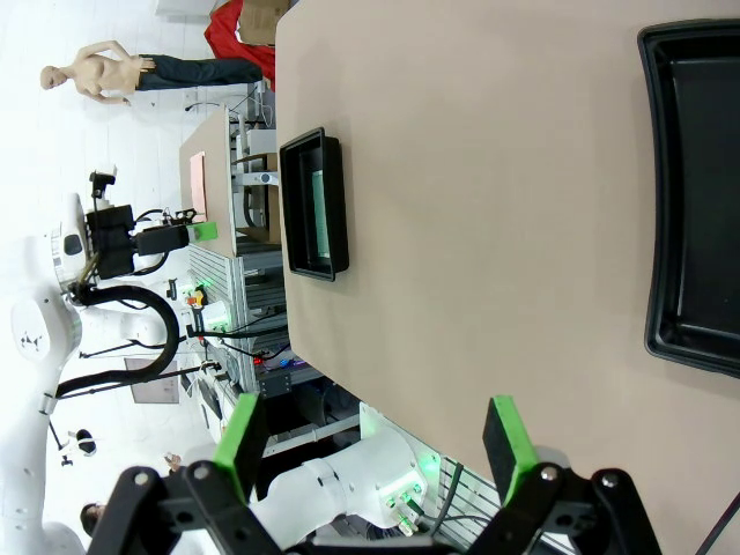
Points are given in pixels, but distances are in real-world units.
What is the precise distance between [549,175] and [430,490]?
1.933 feet

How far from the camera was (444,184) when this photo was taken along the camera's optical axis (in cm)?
36.4

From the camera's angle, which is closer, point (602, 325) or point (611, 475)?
point (611, 475)

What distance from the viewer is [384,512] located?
647mm

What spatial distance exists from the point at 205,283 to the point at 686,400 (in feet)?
6.844

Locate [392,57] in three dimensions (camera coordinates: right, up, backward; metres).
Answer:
(0.024, 0.245, -0.388)

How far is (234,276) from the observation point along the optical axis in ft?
5.155

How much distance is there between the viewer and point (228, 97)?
10.006 ft

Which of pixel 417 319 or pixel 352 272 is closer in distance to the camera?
pixel 417 319

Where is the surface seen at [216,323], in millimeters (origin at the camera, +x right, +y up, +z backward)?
(-635, -139, -1631)

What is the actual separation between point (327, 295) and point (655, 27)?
1.655ft

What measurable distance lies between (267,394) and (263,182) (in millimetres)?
906

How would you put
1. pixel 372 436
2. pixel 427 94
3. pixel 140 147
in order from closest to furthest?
1. pixel 427 94
2. pixel 372 436
3. pixel 140 147

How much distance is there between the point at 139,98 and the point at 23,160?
1.034m

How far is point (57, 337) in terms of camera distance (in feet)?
1.303

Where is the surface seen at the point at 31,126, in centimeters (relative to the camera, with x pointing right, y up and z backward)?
(-251.1, 121.1, -214.0)

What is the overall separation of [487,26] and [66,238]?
479 millimetres

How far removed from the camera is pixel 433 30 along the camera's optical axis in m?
0.335

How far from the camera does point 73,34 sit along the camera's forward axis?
85.13 inches

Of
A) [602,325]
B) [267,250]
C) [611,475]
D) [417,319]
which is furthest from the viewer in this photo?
[267,250]

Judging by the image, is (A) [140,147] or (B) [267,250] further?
(A) [140,147]

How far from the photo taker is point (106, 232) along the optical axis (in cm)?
42.7

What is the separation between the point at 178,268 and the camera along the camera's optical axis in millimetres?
2751
